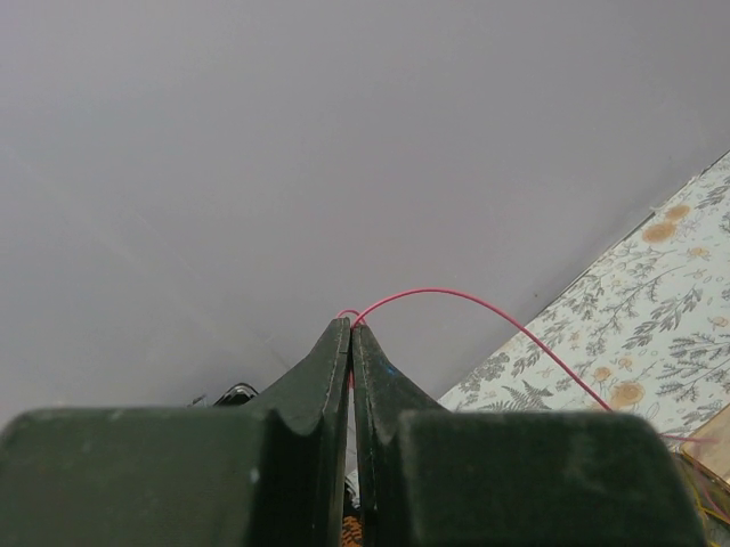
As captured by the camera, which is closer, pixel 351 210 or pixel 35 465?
pixel 35 465

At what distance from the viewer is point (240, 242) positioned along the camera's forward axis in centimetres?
50.9

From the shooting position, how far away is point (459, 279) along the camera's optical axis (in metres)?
0.603

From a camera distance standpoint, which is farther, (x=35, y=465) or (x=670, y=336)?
(x=670, y=336)

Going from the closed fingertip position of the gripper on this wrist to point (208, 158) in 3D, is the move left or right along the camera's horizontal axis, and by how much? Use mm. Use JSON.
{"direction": "left", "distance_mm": 156}

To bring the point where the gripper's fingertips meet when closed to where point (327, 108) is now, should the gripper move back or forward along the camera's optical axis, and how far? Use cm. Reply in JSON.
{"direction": "forward", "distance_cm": 34.0}

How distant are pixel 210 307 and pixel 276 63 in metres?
0.279

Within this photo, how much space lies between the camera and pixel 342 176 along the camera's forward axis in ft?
1.694

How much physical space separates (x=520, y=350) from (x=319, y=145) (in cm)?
37.7

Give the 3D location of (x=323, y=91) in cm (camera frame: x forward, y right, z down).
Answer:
(48.3, -3.5, -20.1)

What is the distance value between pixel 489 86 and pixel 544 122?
92 mm

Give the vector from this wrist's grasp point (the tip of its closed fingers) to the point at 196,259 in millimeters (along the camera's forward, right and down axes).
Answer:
(353, -178, -39)

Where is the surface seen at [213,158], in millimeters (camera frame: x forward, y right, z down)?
(476, -152, -127)

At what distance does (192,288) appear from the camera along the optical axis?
51.1cm

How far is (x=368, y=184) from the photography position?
0.527m

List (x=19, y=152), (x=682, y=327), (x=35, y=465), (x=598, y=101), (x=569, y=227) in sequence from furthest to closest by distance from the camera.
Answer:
(x=569, y=227)
(x=598, y=101)
(x=682, y=327)
(x=19, y=152)
(x=35, y=465)

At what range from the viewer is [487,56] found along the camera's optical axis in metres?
0.516

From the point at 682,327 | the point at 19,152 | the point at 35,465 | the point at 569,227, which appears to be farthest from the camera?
the point at 569,227

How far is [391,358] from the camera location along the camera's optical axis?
2.017 ft

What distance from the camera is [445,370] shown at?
2.115 ft

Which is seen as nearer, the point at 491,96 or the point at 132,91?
the point at 132,91

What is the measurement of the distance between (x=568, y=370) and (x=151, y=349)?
49.3 cm

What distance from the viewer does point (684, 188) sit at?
62.8 cm

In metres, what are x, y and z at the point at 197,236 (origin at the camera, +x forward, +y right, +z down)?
(0.495, -0.175, -0.046)

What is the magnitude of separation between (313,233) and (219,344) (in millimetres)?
176

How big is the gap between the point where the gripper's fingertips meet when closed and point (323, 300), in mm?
411

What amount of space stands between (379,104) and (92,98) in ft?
0.959
